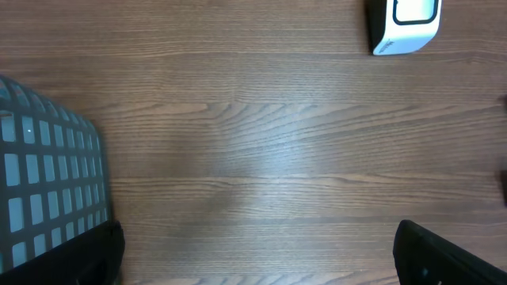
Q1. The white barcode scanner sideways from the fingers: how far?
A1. Right: 23.0 cm.

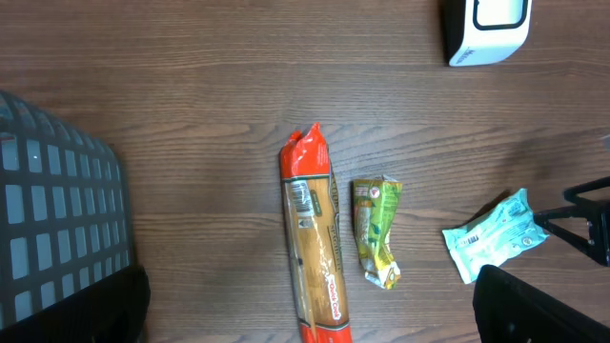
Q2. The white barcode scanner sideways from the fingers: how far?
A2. Right: 23.0 cm.

